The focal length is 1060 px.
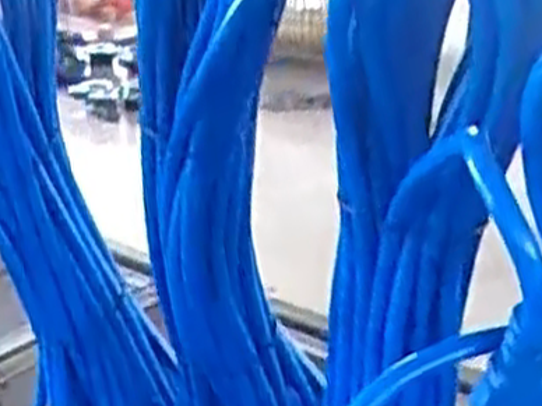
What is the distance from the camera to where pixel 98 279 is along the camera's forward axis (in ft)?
1.954

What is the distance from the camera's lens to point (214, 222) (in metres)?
0.483

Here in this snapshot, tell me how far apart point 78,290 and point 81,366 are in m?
0.053

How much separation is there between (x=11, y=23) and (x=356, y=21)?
0.275 meters

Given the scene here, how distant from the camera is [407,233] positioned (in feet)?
1.342

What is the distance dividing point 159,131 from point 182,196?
0.035 meters

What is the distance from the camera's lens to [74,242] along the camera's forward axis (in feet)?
1.908

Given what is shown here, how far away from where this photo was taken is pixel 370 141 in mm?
403

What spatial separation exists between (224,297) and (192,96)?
4.75 inches

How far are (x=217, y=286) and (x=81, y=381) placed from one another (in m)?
0.160

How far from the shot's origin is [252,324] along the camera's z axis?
0.515 metres

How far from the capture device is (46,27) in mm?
581

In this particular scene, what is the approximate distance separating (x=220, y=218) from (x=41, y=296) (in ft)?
0.565

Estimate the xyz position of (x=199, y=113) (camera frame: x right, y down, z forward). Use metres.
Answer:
(-0.030, -0.037, 0.436)

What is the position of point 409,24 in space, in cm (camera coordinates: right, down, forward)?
(4.7, -6.2, 37.8)

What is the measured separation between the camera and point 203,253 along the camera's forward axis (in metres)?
0.494

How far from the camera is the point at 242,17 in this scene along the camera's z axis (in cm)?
41.5

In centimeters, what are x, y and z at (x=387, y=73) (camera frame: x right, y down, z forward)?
(4.0, -4.6, 38.6)

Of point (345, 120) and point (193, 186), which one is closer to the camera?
point (345, 120)
